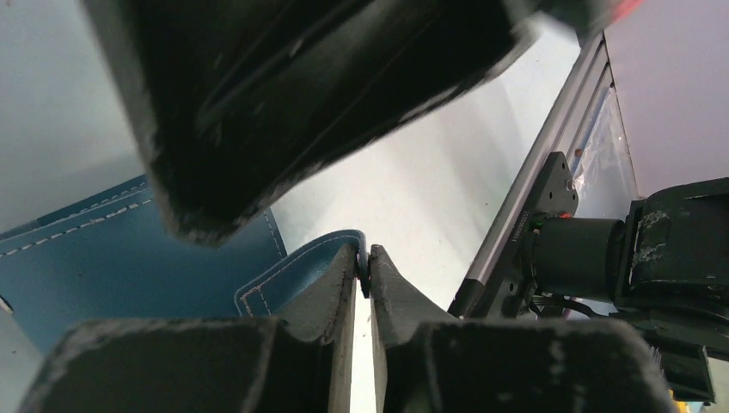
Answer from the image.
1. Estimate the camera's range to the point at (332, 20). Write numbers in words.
Five centimetres
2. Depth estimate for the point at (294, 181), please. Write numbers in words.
Eight centimetres
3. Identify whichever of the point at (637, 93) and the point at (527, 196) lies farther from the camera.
The point at (637, 93)
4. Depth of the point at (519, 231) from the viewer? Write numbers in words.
Twenty-nine centimetres
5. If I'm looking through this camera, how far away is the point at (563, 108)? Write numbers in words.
Thirty-seven centimetres
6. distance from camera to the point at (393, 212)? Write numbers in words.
Twenty-one centimetres
